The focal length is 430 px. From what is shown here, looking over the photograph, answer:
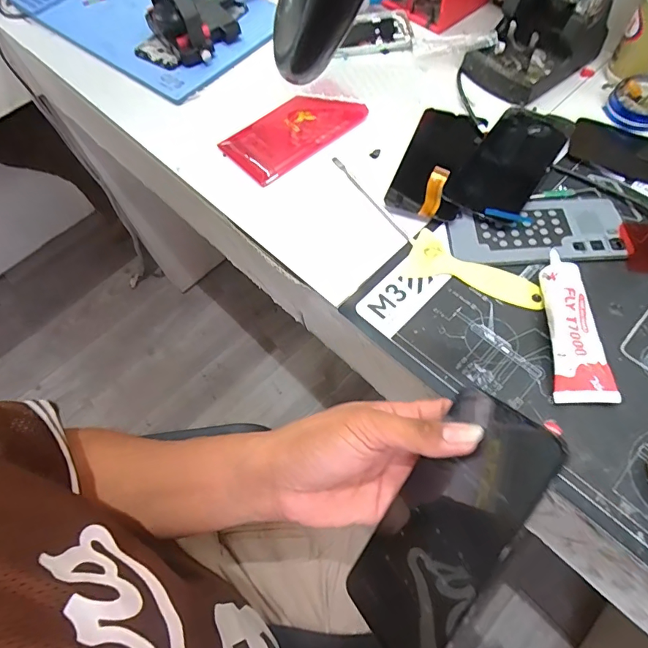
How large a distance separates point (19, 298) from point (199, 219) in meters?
1.08

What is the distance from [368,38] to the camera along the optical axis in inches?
21.71

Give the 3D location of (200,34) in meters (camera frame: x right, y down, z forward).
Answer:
(-0.151, -0.353, 0.521)

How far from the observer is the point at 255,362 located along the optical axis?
1210mm

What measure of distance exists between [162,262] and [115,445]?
3.246 ft

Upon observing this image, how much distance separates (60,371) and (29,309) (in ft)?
0.75

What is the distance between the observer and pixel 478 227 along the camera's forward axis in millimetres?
406

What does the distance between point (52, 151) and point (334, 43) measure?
105.1 cm

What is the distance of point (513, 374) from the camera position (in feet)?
1.12

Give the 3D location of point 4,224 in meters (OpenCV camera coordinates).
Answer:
(-0.914, -0.286, 1.223)

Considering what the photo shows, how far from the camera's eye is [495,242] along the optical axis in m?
0.40

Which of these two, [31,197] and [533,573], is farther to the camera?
[31,197]

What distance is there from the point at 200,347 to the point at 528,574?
97.7 cm

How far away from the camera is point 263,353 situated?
122.0 centimetres

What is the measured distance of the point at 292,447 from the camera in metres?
0.27

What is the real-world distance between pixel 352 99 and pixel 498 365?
0.34 meters

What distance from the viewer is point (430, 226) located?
1.353 ft

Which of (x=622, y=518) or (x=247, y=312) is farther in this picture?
(x=247, y=312)

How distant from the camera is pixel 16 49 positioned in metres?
0.54

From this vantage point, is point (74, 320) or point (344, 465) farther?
point (74, 320)

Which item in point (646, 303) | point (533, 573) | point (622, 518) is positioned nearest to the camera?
point (622, 518)

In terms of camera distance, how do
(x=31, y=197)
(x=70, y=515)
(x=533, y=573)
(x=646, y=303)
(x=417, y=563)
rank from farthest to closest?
1. (x=31, y=197)
2. (x=533, y=573)
3. (x=417, y=563)
4. (x=646, y=303)
5. (x=70, y=515)

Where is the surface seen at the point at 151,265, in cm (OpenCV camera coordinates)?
(-52.3, -17.7, 129.8)
